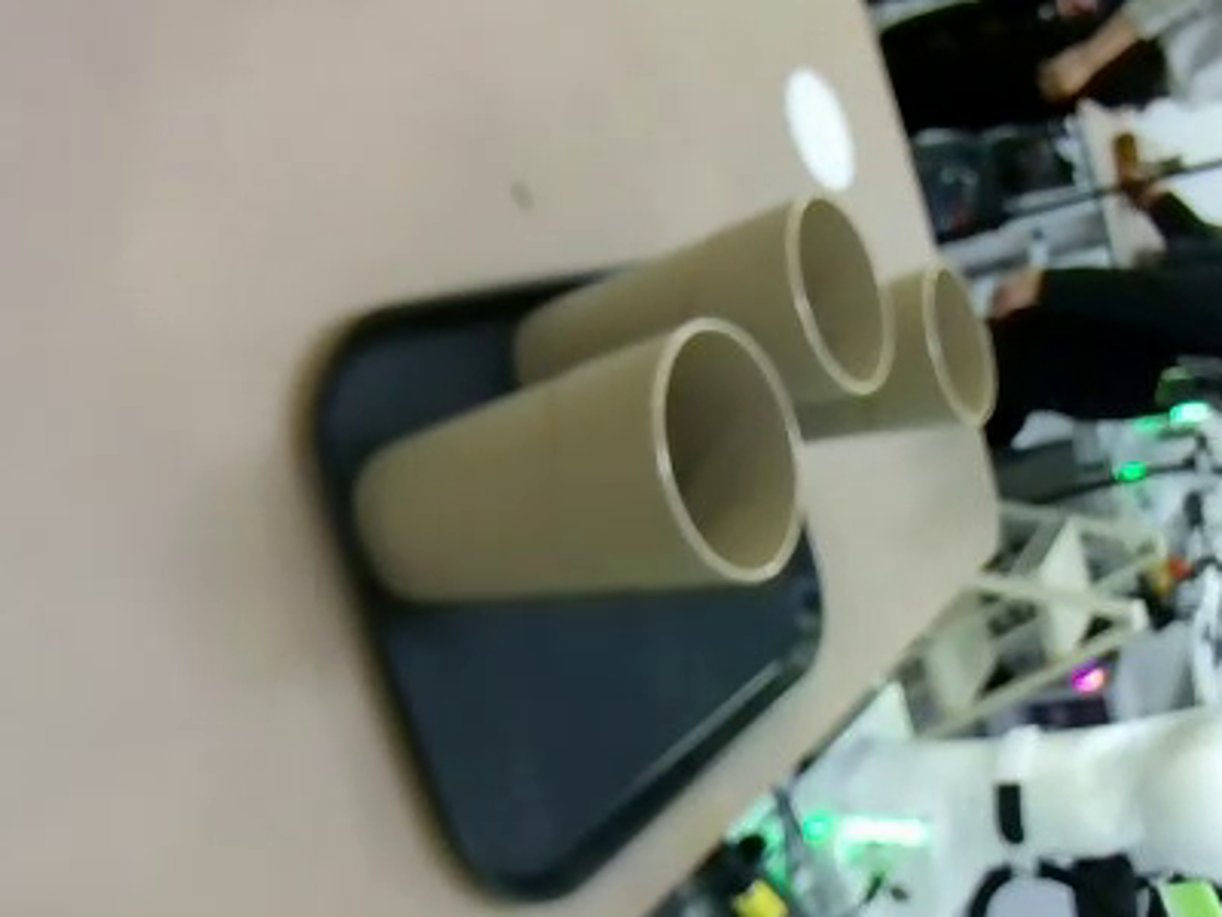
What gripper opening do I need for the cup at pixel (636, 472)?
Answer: about 7.6 centimeters
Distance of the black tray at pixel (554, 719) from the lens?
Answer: about 49.7 centimeters
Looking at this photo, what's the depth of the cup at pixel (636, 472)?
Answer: about 33.1 centimeters
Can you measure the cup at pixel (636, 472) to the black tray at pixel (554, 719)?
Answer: about 20.4 centimeters
